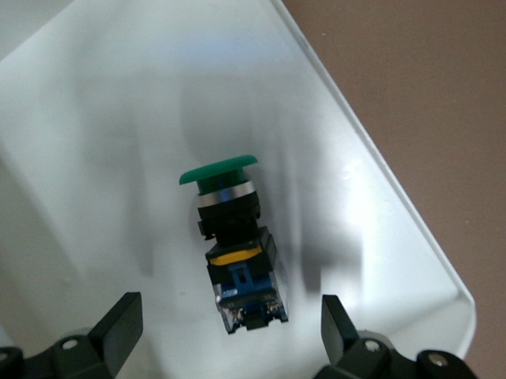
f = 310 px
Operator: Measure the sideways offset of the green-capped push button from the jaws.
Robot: left 0.4 cm
